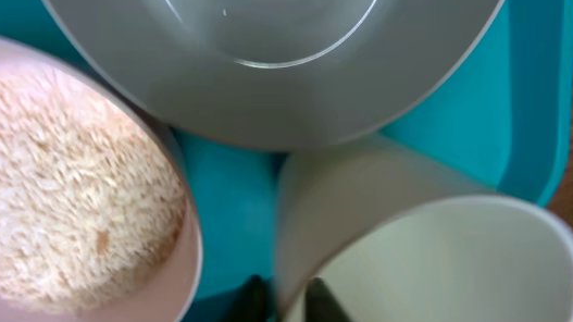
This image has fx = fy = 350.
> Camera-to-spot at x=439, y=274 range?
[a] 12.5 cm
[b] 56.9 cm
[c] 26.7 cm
a
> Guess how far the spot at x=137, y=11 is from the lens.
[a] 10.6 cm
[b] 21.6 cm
a
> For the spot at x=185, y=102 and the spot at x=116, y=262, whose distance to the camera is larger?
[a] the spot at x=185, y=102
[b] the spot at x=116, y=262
b
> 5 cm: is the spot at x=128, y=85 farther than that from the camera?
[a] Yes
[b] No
a
